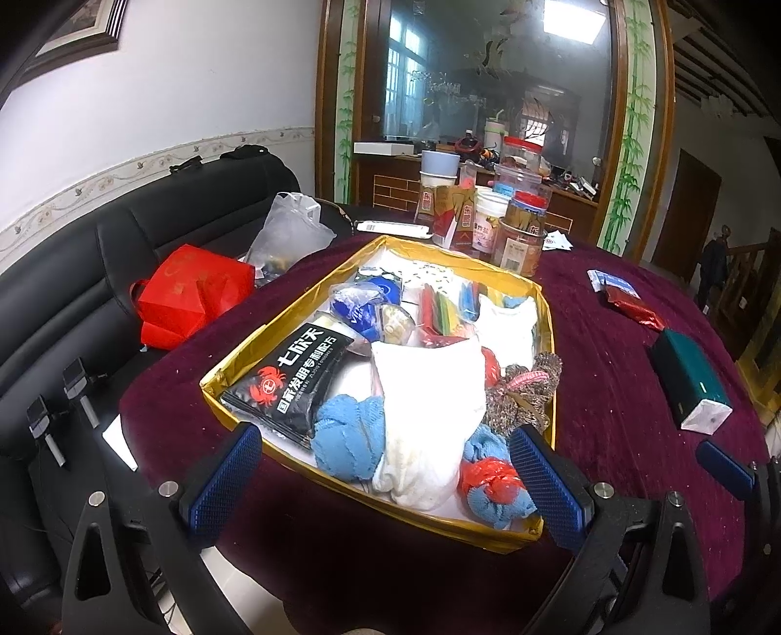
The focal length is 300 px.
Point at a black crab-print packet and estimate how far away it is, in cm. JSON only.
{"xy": [293, 376], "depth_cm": 19.6}
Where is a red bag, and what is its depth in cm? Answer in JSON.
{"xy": [191, 293], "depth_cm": 62.5}
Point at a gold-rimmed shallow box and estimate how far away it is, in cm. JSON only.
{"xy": [274, 323], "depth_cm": 23.5}
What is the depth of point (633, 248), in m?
1.037
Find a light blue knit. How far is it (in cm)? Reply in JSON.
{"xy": [349, 435], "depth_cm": 16.0}
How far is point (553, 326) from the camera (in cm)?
35.1
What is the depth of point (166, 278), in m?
0.658
